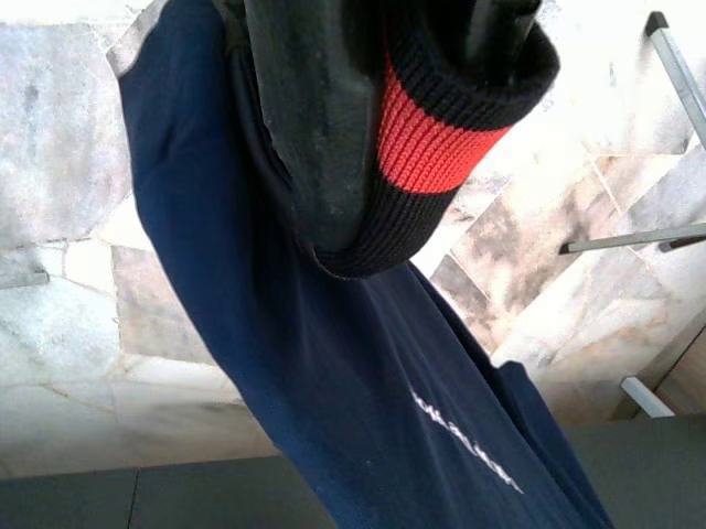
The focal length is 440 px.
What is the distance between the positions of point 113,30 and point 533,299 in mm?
1010

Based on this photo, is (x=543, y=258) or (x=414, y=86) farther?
(x=543, y=258)

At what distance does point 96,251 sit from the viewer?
2.495ft

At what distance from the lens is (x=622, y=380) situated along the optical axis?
1.406 meters

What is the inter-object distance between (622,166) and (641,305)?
474 millimetres

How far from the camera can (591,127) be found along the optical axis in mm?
883

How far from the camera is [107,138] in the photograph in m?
0.666

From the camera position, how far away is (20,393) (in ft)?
2.869

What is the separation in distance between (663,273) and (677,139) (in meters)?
0.390

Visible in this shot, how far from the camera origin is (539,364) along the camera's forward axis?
124.8 centimetres

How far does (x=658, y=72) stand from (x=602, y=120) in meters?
0.128

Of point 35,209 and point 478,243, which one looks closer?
point 35,209

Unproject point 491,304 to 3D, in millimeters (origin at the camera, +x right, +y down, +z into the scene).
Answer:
(328, 86, 1074)

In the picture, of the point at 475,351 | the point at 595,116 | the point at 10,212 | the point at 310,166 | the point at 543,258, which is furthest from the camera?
the point at 543,258

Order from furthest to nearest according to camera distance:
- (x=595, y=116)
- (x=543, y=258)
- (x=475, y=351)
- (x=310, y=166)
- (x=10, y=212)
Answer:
(x=543, y=258)
(x=595, y=116)
(x=10, y=212)
(x=475, y=351)
(x=310, y=166)

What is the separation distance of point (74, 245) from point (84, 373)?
30.1 cm

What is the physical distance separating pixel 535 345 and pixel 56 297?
112.1 cm

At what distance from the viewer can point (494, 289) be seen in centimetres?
105.0

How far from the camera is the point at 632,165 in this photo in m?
0.959

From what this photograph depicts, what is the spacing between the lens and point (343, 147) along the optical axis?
6.2 cm

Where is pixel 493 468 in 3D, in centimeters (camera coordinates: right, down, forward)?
(7.5, 11.0, 24.1)

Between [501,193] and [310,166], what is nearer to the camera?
[310,166]

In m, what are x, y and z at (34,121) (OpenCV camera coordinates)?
(-0.467, -0.214, 0.629)
